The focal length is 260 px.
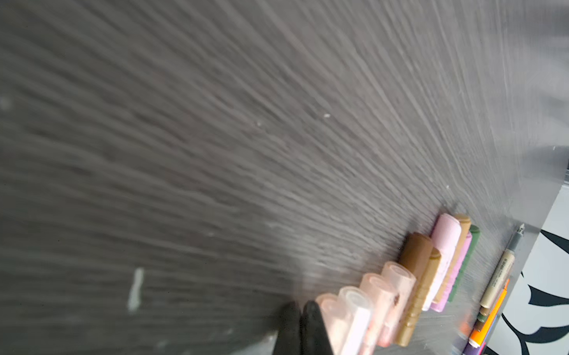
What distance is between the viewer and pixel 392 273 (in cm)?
12.5

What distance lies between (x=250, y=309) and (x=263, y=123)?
0.056 metres

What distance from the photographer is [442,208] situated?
159mm

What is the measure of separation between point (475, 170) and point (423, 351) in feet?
0.568

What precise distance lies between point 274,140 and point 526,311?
913mm

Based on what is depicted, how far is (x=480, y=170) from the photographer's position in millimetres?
183

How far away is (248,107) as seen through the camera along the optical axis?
0.063 metres

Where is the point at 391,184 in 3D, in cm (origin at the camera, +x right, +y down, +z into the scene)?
(4.7, 0.3, 11.3)

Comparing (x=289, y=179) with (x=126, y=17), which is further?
(x=289, y=179)

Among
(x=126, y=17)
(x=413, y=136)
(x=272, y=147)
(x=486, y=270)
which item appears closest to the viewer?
(x=126, y=17)

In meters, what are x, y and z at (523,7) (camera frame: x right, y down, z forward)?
(0.141, -0.093, 0.142)

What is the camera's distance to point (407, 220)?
0.441 ft

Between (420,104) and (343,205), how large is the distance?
5.3cm

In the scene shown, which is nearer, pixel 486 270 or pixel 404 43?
pixel 404 43

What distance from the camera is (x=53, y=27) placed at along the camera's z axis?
4.1cm

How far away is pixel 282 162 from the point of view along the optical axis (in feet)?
0.242

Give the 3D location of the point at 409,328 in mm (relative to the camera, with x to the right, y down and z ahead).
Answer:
(72, 81, 147)

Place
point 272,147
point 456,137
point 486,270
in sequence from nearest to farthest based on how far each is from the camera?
point 272,147, point 456,137, point 486,270

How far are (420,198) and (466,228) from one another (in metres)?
0.057

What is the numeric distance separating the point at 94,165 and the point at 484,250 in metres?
0.352

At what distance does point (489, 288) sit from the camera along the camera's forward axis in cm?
36.1

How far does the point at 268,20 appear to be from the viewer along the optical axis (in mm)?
59

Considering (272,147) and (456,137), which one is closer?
(272,147)
